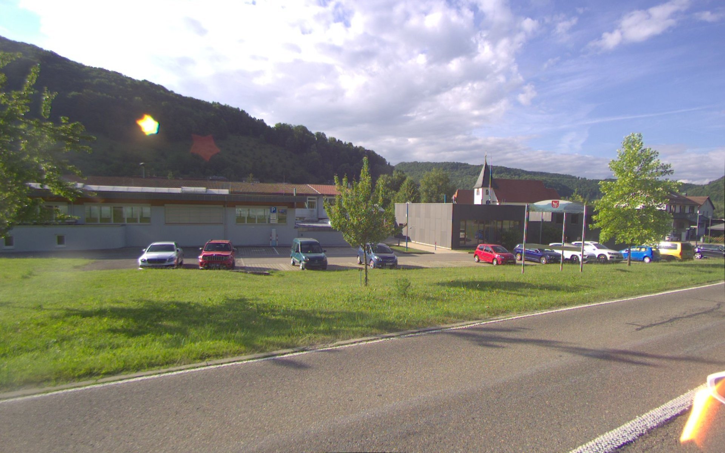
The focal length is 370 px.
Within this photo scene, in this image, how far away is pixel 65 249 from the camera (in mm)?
28143

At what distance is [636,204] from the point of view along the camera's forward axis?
2315cm

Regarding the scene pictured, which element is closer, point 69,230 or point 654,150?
point 654,150

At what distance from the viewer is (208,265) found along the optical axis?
66.4 ft

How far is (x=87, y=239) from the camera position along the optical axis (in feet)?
99.0

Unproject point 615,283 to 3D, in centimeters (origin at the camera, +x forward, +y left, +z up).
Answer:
(1117, -751, -157)

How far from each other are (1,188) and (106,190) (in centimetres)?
2688

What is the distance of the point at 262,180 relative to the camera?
61.4 metres

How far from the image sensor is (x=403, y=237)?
51.9 metres

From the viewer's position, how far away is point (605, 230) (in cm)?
2345

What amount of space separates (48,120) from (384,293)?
982cm

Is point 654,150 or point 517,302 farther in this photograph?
point 654,150

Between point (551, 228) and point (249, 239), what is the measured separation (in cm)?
3402

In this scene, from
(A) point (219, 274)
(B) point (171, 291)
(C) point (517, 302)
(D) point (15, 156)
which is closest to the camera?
(C) point (517, 302)

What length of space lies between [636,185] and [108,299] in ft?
92.4

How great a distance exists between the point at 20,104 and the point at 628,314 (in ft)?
46.4

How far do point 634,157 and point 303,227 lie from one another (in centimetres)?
2800

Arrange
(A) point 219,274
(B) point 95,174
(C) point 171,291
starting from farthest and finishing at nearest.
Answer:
(B) point 95,174 → (A) point 219,274 → (C) point 171,291

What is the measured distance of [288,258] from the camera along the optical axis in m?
27.2

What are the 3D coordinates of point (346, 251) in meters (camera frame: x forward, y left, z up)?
(34.07, 1.73, -1.93)

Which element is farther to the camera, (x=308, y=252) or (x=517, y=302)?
(x=308, y=252)

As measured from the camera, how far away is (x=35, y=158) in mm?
9699

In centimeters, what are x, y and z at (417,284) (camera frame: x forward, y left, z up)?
(1178, -167, -167)
